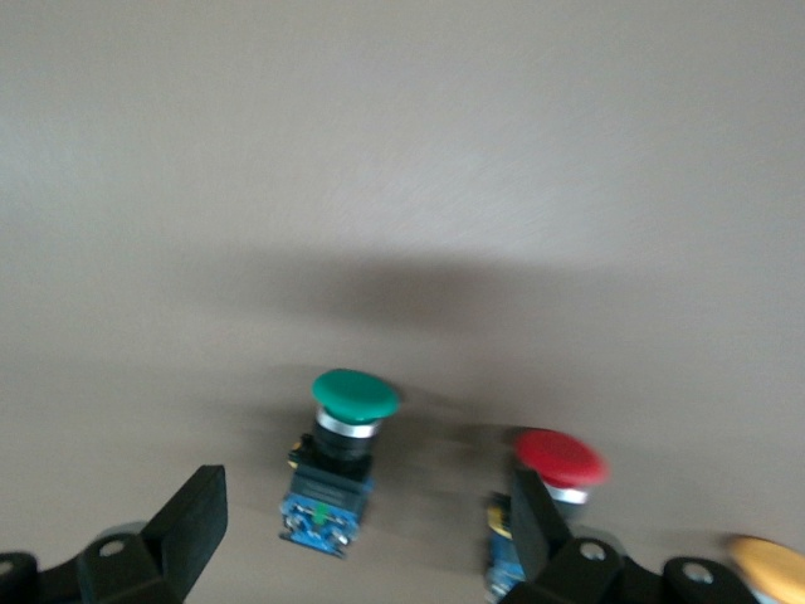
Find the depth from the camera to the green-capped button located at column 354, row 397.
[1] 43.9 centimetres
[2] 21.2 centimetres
2
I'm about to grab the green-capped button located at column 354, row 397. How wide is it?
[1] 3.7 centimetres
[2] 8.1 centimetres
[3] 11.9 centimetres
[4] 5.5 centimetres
1
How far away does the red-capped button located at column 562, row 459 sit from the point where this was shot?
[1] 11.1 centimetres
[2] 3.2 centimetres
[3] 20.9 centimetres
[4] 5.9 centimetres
3
